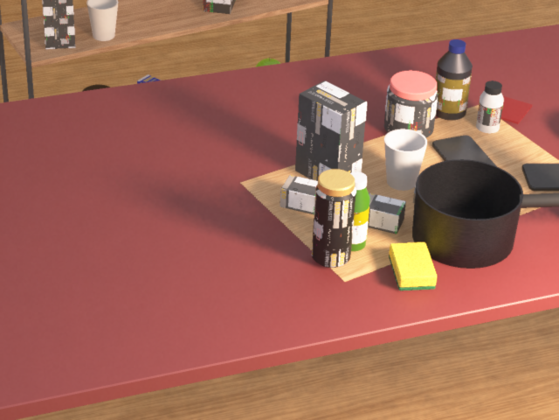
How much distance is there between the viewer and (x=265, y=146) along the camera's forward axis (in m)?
2.465

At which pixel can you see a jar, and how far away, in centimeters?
(334,218), 212.3 centimeters

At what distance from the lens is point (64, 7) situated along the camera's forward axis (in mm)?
3161

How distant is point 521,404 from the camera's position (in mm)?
3185

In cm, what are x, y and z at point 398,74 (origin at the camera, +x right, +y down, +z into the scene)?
(21.2, -24.0, 248.5)

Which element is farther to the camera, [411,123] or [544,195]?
[411,123]

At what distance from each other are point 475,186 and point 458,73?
0.288m

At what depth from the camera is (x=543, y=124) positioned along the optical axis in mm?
2559

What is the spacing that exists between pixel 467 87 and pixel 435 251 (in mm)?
449

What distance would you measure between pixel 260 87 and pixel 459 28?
216.4 centimetres

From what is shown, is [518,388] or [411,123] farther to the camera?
[518,388]

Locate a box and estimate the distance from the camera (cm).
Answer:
(329, 130), 229.7 cm

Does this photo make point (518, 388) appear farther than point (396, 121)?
Yes

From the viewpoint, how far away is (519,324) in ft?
11.215

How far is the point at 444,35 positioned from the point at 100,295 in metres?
2.730

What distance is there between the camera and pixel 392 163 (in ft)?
7.664

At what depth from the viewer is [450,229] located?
2.160 metres

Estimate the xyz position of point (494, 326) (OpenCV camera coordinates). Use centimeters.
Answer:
(52.5, 28.5, 340.7)

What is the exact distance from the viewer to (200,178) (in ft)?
7.799
